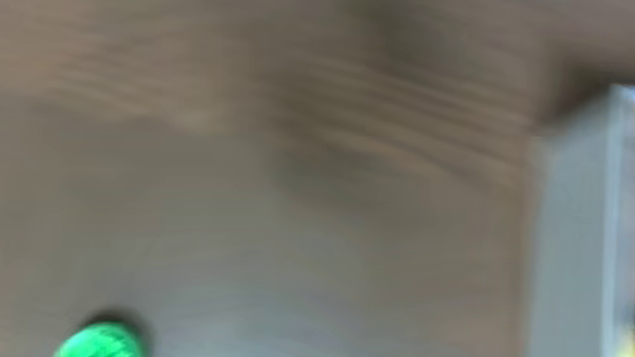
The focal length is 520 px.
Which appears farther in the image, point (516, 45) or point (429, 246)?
point (516, 45)

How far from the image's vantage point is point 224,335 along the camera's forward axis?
1.103ft

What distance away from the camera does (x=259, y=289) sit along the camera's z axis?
1.127 feet

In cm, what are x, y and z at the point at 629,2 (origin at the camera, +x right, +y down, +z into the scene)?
(21.9, -12.4, 39.7)

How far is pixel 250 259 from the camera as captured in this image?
13.65 inches

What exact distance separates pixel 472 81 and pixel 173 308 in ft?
0.855

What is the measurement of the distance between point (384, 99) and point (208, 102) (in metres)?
0.124

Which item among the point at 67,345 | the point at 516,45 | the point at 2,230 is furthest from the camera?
the point at 516,45

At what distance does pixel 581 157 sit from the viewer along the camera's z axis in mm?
338

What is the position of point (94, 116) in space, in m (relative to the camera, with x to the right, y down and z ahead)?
(-0.160, -0.044, 0.359)

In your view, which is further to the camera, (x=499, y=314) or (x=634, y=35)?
(x=634, y=35)

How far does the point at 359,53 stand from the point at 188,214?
0.167m

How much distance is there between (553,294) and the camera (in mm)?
346

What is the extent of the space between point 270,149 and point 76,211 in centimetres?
14.2

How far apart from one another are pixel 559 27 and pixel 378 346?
258mm

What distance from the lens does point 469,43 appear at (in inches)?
15.15

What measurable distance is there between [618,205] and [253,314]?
22.4 cm

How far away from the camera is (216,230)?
0.349 metres

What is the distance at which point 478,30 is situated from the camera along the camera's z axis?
0.387m

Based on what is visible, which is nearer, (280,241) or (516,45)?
(280,241)

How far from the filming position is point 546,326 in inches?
13.58

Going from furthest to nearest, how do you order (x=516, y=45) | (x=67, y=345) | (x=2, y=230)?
(x=516, y=45) > (x=2, y=230) > (x=67, y=345)

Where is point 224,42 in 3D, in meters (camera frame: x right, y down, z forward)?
(-0.068, -0.098, 0.375)
